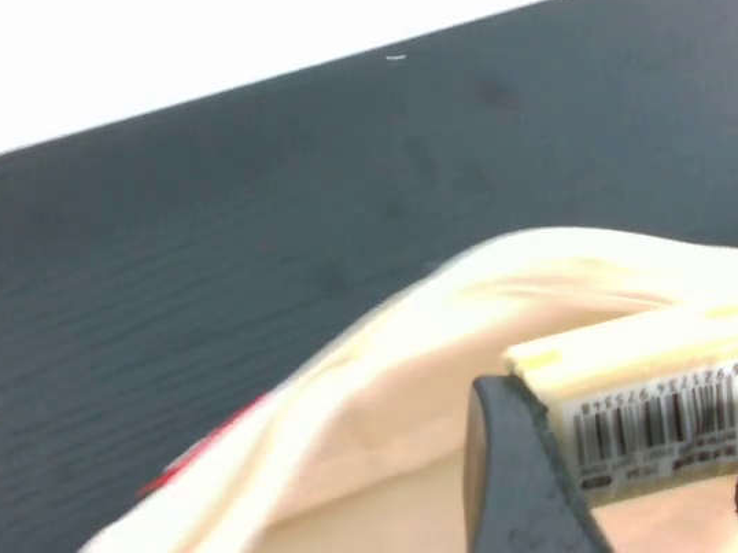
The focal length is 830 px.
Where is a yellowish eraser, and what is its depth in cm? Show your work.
Location: (648, 394)
Edges: (627, 317), (667, 487)
Size in the image = √((667 - 627)² + (487 - 317)²) = 175 px
True size ≈ 2.2 cm
Distance = focal length × true size / size in the image = 830 × 2.2 / 175 = 10.4 cm
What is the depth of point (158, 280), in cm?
24.5
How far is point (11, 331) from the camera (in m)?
0.23
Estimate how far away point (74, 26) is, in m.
0.28
